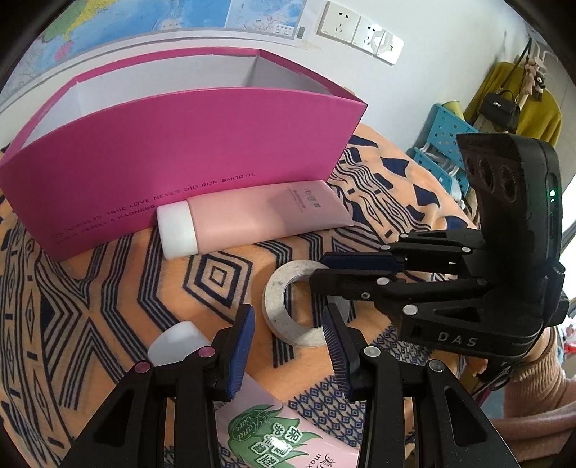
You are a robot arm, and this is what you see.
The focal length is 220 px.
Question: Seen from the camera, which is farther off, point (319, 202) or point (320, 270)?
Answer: point (319, 202)

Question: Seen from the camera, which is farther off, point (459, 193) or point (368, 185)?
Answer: point (459, 193)

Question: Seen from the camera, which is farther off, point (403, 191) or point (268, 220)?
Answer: point (403, 191)

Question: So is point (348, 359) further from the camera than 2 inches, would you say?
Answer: yes

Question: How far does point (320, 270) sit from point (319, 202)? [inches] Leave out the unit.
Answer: 2.7

